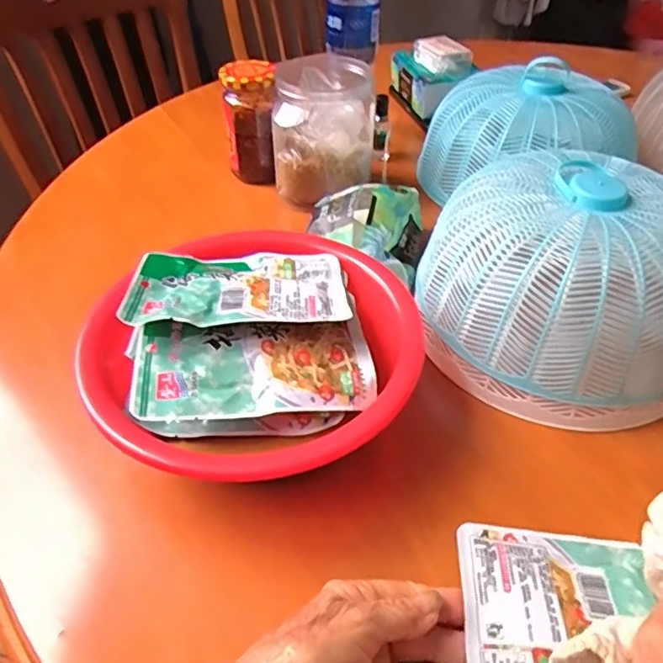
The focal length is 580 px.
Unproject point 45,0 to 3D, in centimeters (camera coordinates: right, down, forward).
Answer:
(-49.7, -57.5, 100.1)

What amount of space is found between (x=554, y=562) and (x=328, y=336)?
0.652 feet

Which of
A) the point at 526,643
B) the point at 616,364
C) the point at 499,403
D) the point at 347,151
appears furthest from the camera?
the point at 347,151

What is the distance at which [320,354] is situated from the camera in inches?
15.15

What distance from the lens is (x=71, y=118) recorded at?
3.545ft

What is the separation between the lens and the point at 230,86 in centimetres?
62.4

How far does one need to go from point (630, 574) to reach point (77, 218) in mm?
624

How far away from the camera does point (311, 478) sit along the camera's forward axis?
404 millimetres

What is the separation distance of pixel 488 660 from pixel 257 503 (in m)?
0.178

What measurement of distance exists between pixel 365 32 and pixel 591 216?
16.22 inches

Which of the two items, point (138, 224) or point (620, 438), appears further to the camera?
point (138, 224)

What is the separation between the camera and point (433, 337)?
0.477 metres

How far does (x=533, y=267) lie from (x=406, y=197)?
202mm

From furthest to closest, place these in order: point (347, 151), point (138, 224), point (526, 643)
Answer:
point (138, 224)
point (347, 151)
point (526, 643)

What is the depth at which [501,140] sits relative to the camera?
0.589 metres

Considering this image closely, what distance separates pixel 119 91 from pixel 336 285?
0.920m

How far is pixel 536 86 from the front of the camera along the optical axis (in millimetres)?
623

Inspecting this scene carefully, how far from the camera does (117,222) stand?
66.5 centimetres

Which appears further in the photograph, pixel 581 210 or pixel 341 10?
pixel 341 10

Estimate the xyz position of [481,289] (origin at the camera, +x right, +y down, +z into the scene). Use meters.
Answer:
(0.110, -0.031, 0.423)

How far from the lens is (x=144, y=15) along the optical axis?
1.084 metres

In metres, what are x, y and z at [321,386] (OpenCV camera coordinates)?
(-0.006, 0.035, 0.367)

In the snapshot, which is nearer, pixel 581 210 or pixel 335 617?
pixel 335 617
